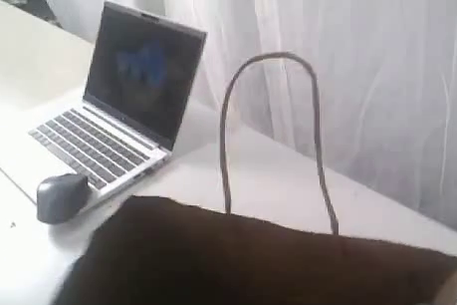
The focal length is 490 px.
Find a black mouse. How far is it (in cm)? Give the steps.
Pixel: (63, 194)
Endpoints: (63, 174), (63, 221)
Size in pixels = 221 - 174 = 47 px
Real size ≈ 7.2 cm
Distance = focal length · real size / size in pixels = 490 · 7.2 / 47 = 75.1 cm
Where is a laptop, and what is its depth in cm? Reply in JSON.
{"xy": [114, 135], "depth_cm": 89.4}
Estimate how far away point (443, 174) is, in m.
0.667
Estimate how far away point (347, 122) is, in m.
0.775
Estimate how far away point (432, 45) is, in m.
0.584
